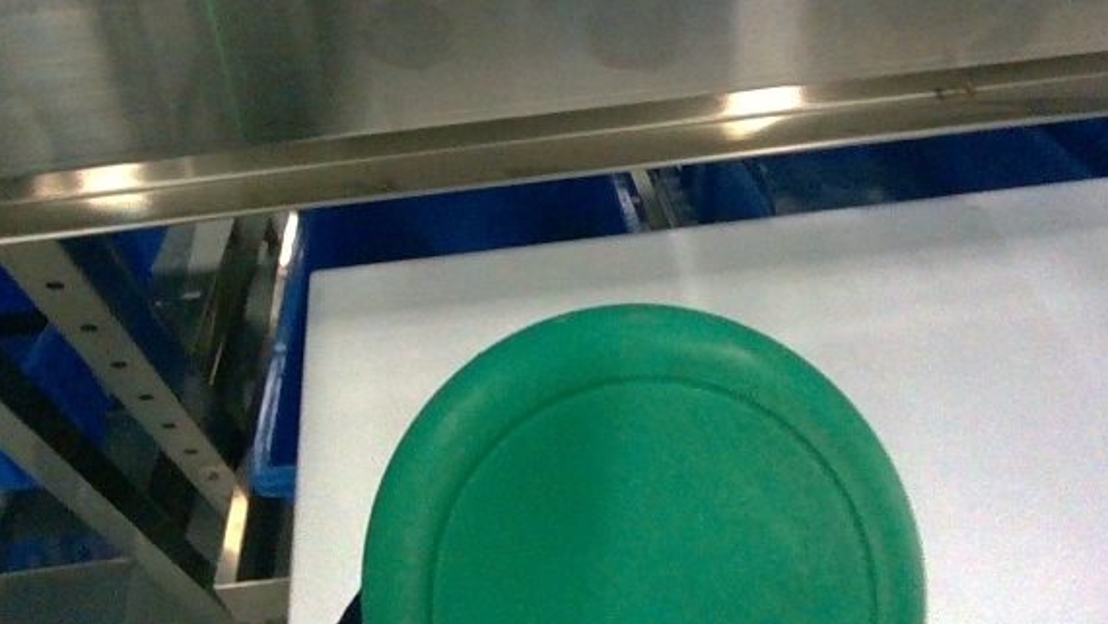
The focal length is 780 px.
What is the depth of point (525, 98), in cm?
28.1
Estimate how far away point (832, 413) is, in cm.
6.3
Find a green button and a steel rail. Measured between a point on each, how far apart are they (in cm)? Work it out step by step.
Green button: pixel (646, 539), depth ≈ 6.4 cm
Steel rail: pixel (459, 45), depth ≈ 26.3 cm
Gap across the image ≈ 11.3 cm
Depth gap = 26.3 − 6.4 = 19.9 cm
Distance = √(gap across the image² + depth gap²) = √(11.3² + 19.9²) = 22.9 cm
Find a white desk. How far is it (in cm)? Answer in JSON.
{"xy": [963, 335], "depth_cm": 36.5}
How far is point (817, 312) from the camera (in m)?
0.377
